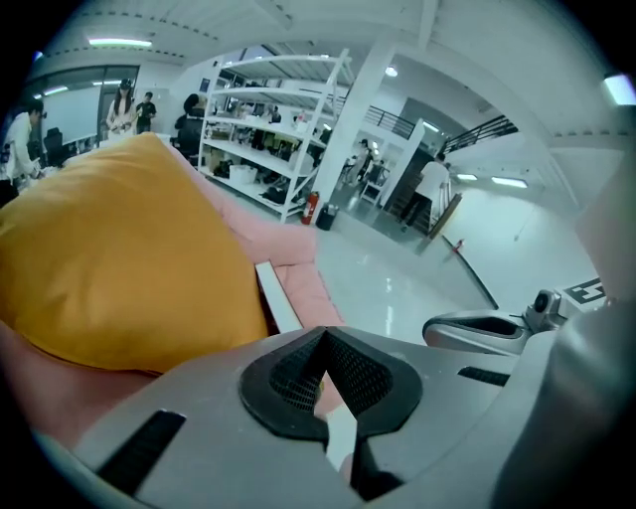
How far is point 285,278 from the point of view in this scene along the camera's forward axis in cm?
58.7

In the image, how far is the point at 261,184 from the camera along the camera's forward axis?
199.1 cm

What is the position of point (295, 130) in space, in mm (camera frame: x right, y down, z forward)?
(-231, -1208, 1203)

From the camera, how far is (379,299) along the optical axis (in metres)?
1.39

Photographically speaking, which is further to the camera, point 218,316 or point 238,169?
point 238,169

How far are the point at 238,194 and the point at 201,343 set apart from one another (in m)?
2.29

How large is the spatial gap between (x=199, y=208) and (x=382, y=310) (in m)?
1.47

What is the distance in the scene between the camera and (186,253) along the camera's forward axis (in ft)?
0.57

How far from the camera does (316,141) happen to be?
1.35 m

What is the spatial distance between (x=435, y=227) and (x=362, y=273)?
3173 millimetres

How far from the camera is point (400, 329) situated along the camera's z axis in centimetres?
120.7

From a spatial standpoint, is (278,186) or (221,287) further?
(278,186)

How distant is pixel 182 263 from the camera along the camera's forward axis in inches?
6.34

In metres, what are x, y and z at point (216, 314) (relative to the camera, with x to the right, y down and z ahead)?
(-0.158, 0.091, 0.195)

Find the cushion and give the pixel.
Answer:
(120, 248)

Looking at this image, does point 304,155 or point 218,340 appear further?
point 304,155

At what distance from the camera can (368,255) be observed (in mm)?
1912

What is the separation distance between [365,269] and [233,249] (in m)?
1.53
